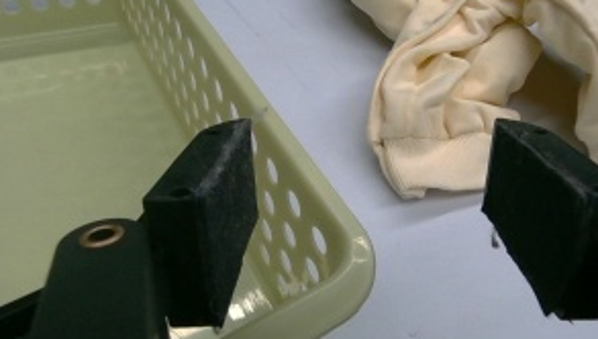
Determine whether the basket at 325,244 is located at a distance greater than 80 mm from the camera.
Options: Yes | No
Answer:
Yes
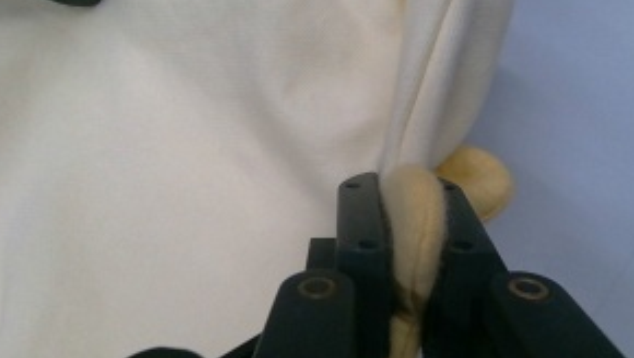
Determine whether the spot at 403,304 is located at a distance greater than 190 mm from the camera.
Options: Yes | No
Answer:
No
